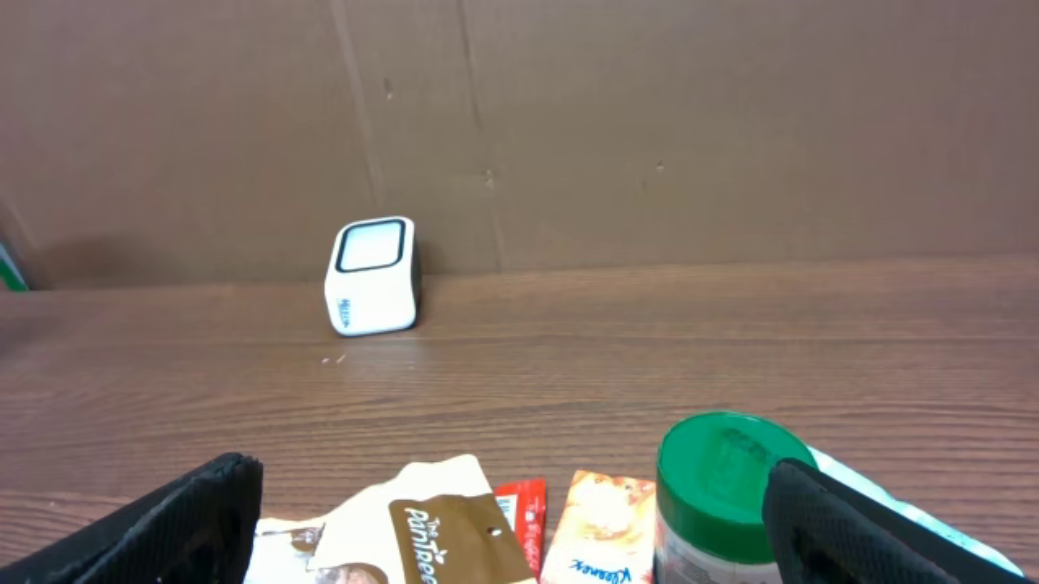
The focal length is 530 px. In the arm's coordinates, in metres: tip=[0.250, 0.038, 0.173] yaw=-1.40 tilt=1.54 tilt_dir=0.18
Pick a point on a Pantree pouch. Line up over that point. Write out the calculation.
Pantree pouch: at (419, 532)
Spot straight below the gripper: below the image
Gap right in the image ≈ -0.072 m
Gap up in the image ≈ 0.127 m
Image right, in the arm's axes = (cos(yaw), sin(yaw)) = (cos(-1.40), sin(-1.40)) = (0.170, -0.985)
Image up, in the arm's axes = (-sin(yaw), cos(yaw)) = (0.985, 0.170)
Move = gap right * image right + gap up * image up = -0.072 * (0.170, -0.985) + 0.127 * (0.985, 0.170) = (0.113, 0.093) m
Target = tip + move = (0.250, 0.038) + (0.113, 0.093) = (0.363, 0.131) m
Distance to move = sqrt(0.113^2 + 0.093^2) = 0.146 m
Already lined up (within 0.02 m)? 0.146 >= 0.02, so no
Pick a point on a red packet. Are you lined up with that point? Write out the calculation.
Red packet: at (521, 495)
Spot straight below the gripper: below the image
Gap right in the image ≈ -0.019 m
Gap up in the image ≈ 0.162 m
Image right, in the arm's axes = (cos(yaw), sin(yaw)) = (cos(-1.40), sin(-1.40)) = (0.170, -0.985)
Image up, in the arm's axes = (-sin(yaw), cos(yaw)) = (0.985, 0.170)
Move = gap right * image right + gap up * image up = -0.019 * (0.170, -0.985) + 0.162 * (0.985, 0.170) = (0.156, 0.046) m
Target = tip + move = (0.250, 0.038) + (0.156, 0.046) = (0.406, 0.084) m
Distance to move = sqrt(0.156^2 + 0.046^2) = 0.163 m
Lined up (within 0.02 m)? 0.163 >= 0.02, so no
